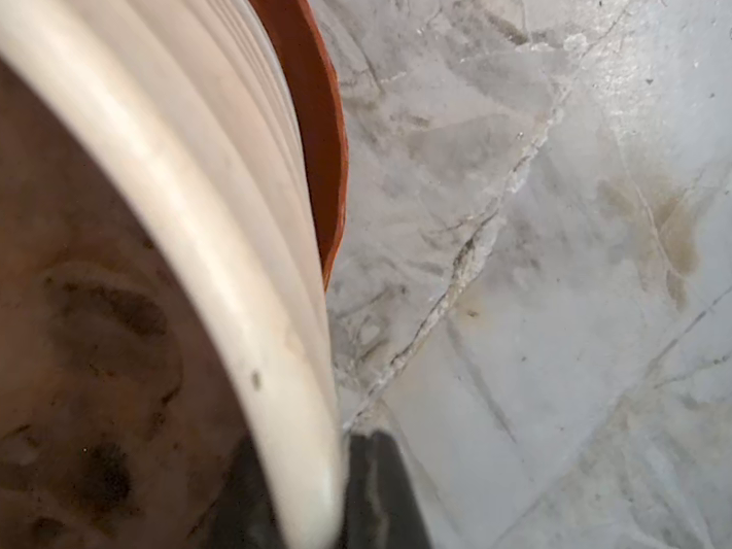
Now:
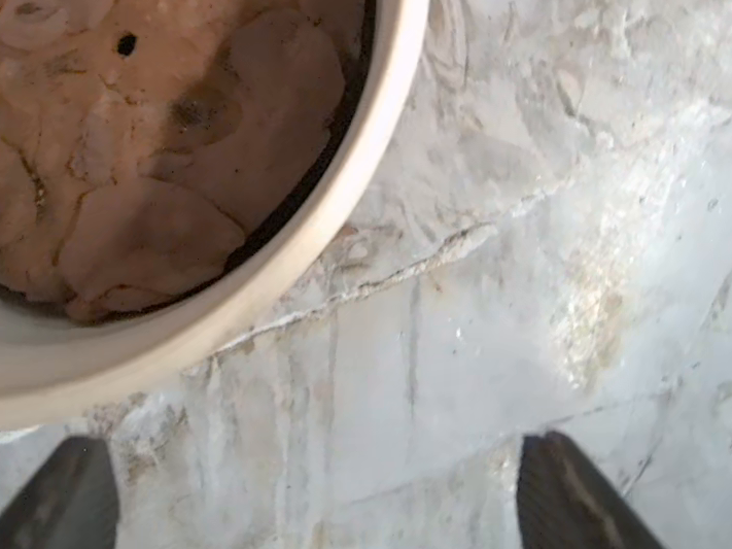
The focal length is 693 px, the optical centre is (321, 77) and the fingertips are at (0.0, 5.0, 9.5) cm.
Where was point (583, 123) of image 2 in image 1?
[540, 41]
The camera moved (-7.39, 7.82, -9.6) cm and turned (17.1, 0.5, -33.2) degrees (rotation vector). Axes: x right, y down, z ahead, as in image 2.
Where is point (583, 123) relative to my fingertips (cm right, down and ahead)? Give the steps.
Match in image 1: (540, 41)
Lens distortion: small
With the camera's turn undone = (540, 41) rotated by (-17.1, -0.5, 33.2) degrees = (468, 373)
Parallax in y = 373 − 123 = 250 px
Pixels from centre = 373 − 77 = 296 px
Depth = (focal length × move down − pixels from centre × move ahead) / parallax = (693 × 7.82 − 296 × (-9.6)) / 250 = (5419.26 − (-2841.6)) / 250 = 8260.86 / 250 = 33.0 cm
Right of the camera ≈ 12.5 cm
Down from the camera ≈ 2.0 cm
Offset = (right, down, depth) − fingertips = (12.5, 2.0, 33.0) − (0.0, 5.0, 9.5) = (12.5, -3.0, 23.5) cm
Between the fingers? no
